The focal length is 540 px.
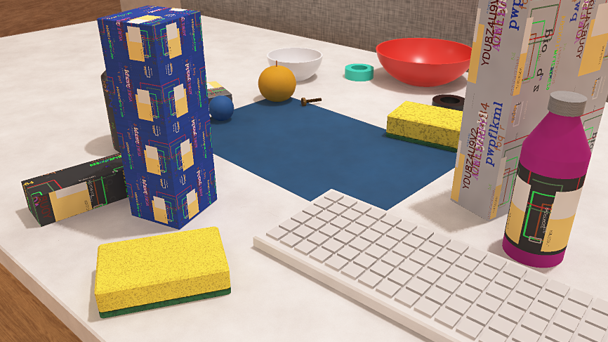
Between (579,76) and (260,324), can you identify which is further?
(579,76)

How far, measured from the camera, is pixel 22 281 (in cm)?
54.4

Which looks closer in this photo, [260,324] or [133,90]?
[260,324]

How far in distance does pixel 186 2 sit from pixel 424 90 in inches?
39.27

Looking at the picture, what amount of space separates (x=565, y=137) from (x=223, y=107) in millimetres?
510

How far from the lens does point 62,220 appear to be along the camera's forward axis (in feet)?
1.968

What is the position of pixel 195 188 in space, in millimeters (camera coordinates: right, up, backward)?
(-119, -19, -593)

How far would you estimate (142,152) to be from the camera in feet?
1.825

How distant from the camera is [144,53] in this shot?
0.498 meters

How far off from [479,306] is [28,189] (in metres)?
0.474

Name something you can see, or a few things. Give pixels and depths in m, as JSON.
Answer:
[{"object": "sponge", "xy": [425, 126], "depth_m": 0.757}, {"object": "bowl", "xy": [424, 55], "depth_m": 1.088}, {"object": "keyboard", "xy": [437, 280], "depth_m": 0.484}, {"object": "ball", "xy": [221, 107], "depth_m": 0.830}]

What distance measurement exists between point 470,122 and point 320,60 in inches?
19.08

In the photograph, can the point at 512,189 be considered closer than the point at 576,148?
No

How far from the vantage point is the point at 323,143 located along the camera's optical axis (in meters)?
0.778

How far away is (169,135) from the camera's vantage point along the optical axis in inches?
21.01

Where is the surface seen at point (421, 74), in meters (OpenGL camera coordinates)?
(0.207, 0.169, -0.946)

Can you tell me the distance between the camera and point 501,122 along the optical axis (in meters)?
0.545

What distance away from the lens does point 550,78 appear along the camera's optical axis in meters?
0.551
